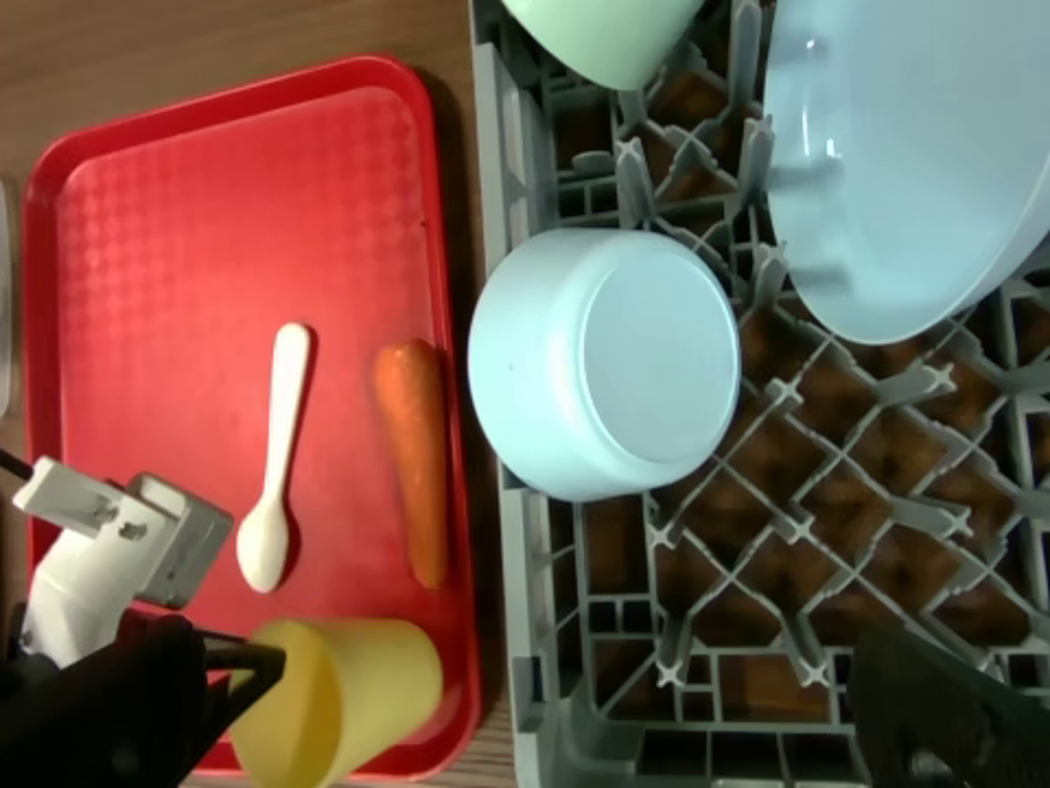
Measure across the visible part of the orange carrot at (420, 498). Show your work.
Physical span ≈ 13.1 cm
Edge pixels: (402, 341), (431, 587)
Apparent span = √((431 - 402)² + (587 - 341)²) = 248 px
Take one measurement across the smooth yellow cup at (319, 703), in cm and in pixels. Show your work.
Physical span ≈ 9.0 cm
Edge pixels: (254, 703), (436, 703)
Apparent span = 436 - 254 = 182 px
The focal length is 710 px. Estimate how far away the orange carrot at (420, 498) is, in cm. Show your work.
Depth = focal length · physical span / apparent span = 710 · 13.1 / 248 = 37.5 cm
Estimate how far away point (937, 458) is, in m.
0.33
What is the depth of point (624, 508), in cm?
36.4
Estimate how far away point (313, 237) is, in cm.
42.9
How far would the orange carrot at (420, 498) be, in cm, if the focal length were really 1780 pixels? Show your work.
Depth = focal length · physical span / apparent span = 1780 · 13.1 / 248 = 94.0 cm
